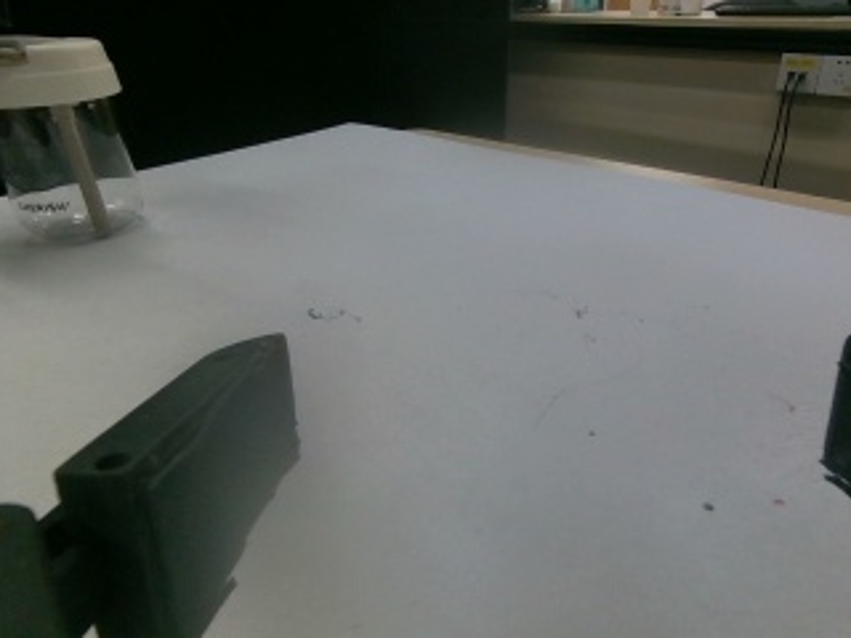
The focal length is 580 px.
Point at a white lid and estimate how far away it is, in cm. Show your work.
Pixel: (9, 73)
Endpoints: (31, 38), (31, 105)
Size in pixels = 105 - 38 = 67 px
Actual size ≈ 3.6 cm
Depth = focal length * actual size / size in pixels = 580 * 3.6 / 67 = 31.2 cm
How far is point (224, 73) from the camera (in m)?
0.836
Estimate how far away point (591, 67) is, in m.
1.576
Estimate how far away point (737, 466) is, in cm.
19.2
